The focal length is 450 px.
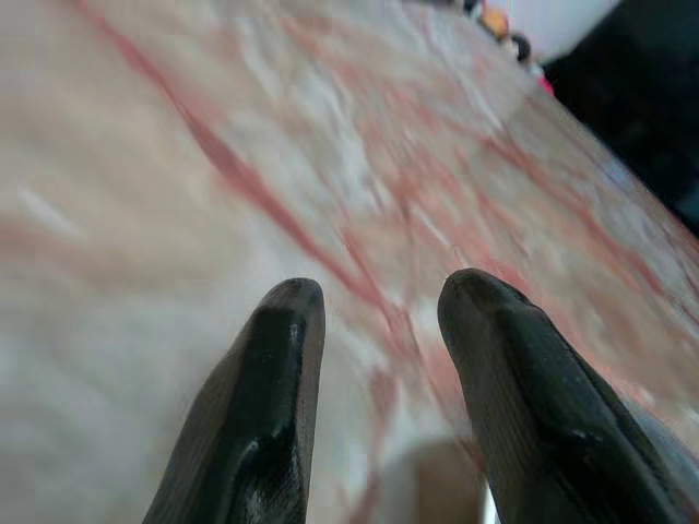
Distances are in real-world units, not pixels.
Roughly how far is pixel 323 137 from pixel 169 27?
0.358ft

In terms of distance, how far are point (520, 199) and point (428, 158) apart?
11.2cm

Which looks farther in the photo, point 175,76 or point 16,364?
point 175,76

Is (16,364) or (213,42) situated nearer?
(16,364)

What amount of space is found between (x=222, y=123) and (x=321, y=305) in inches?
6.55

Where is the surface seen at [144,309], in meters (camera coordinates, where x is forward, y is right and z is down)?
(0.151, -0.071, 0.014)

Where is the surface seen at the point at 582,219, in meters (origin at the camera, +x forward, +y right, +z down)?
(0.475, 0.243, -0.051)

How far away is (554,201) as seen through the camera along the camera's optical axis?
458 millimetres

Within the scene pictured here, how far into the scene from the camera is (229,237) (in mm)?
192

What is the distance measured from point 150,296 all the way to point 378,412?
3.88 inches

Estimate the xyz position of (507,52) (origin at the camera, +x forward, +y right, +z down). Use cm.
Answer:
(78.8, 27.2, -38.3)

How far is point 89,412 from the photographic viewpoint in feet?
0.409

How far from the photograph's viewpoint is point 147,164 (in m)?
0.190

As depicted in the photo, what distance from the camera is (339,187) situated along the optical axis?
0.847 feet

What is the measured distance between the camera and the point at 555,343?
69mm

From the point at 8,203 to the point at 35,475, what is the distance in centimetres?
8.9

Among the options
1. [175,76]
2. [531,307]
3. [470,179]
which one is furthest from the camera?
[470,179]

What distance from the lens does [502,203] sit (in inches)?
14.92

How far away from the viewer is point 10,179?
0.500ft

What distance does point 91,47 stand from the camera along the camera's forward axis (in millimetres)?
214

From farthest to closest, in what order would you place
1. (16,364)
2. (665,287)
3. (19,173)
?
(665,287) > (19,173) > (16,364)

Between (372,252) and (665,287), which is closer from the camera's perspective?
(372,252)

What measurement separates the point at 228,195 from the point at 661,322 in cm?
42.2
